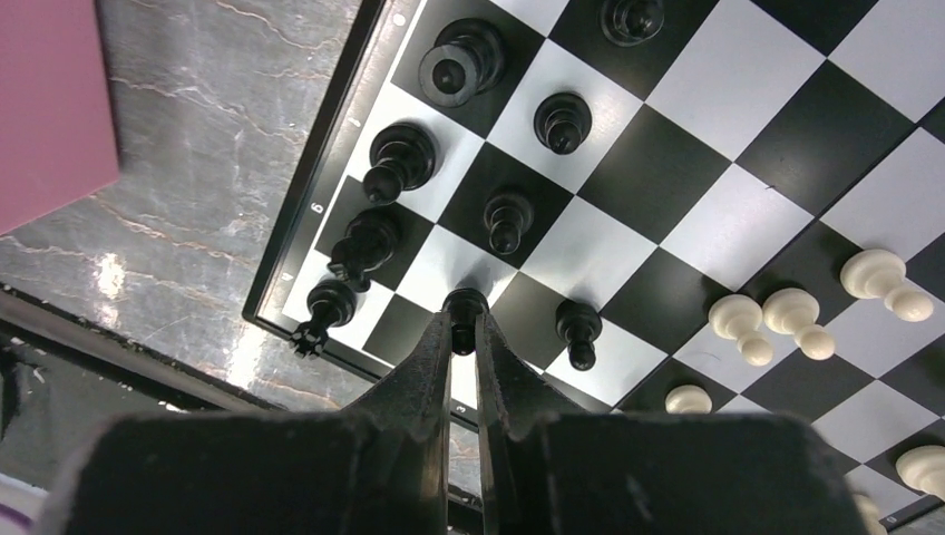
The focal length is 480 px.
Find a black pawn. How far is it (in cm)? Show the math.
Position in the image: (578, 326)
Edges: (557, 335), (598, 335)
Apparent size = 598 − 557 = 41 px
True size ≈ 1.4 cm
Depth = focal length × true size / apparent size = 480 × 1.4 / 41 = 16.4 cm
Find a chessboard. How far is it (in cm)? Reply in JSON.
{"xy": [752, 167], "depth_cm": 13.5}
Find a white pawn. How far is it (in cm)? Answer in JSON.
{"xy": [874, 270], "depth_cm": 13.9}
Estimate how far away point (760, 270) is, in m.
0.150
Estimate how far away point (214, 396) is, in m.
0.234
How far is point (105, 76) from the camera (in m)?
0.156
